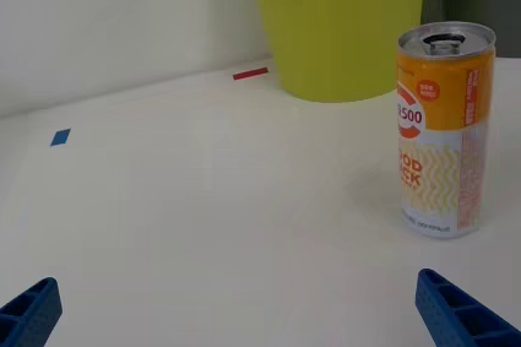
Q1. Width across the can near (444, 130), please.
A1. The can near (444, 130): about 5 centimeters.

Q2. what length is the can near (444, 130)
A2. 14 centimeters.

